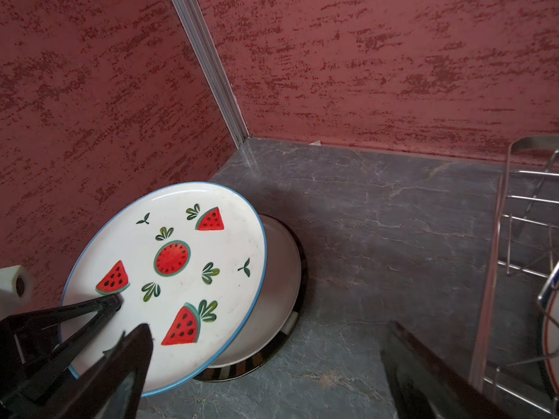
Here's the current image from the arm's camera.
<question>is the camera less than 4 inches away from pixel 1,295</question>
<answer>nope</answer>
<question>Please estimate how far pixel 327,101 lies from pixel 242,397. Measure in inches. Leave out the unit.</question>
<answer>18.0</answer>
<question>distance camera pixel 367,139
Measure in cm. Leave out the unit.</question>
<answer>47.8</answer>
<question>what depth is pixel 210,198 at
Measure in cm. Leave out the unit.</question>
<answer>28.7</answer>
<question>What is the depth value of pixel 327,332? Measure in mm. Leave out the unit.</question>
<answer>279</answer>
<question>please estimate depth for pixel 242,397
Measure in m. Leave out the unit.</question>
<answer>0.260</answer>
